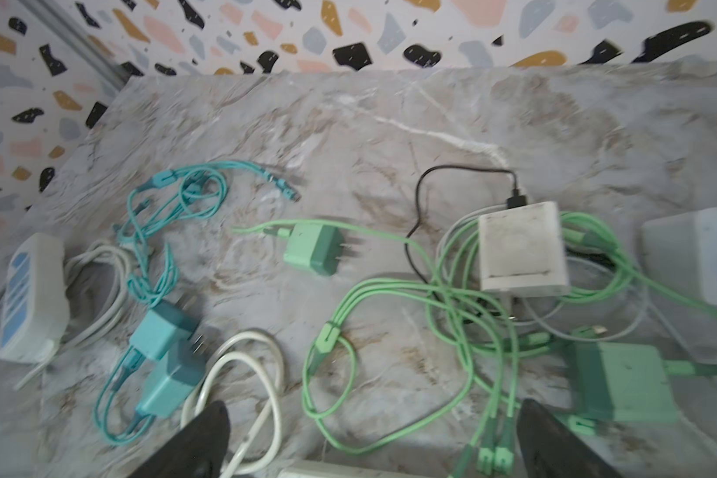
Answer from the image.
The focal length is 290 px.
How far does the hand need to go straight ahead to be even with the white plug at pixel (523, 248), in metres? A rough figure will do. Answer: around 0.12 metres
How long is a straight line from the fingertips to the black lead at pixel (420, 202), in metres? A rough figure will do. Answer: around 0.22 metres
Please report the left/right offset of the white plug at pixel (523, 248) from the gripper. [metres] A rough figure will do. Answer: right 0.10 metres
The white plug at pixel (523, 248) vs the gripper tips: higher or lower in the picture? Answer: higher
